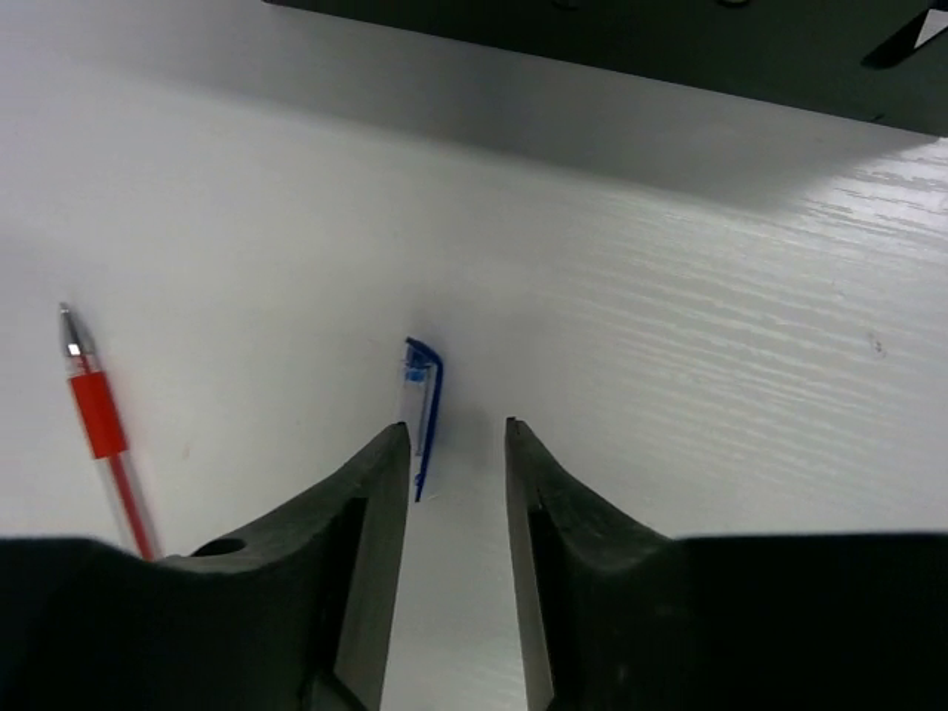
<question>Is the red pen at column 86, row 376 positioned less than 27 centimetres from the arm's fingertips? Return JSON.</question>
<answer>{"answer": true}</answer>
